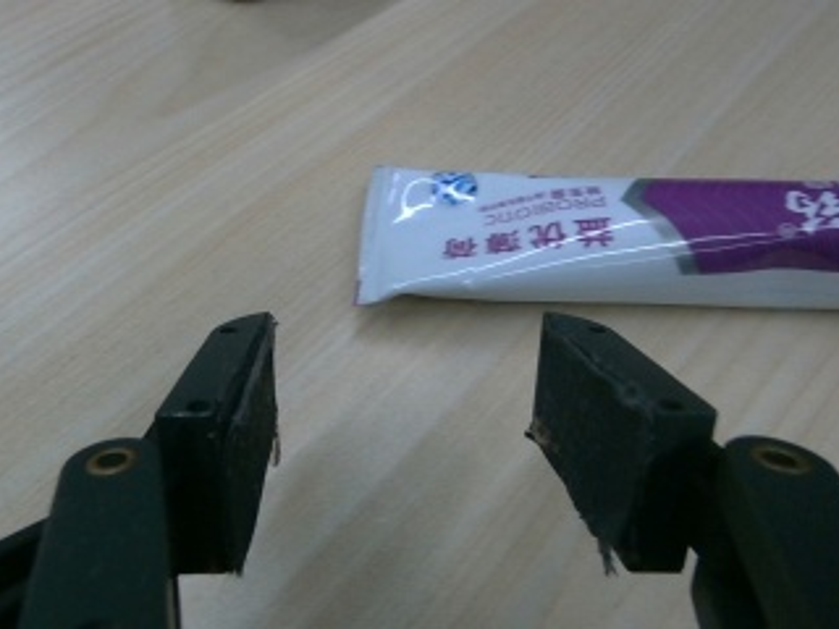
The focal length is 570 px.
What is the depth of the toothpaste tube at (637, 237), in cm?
13.9
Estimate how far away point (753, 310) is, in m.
0.143
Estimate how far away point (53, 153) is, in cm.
17.8
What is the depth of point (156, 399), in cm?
13.4
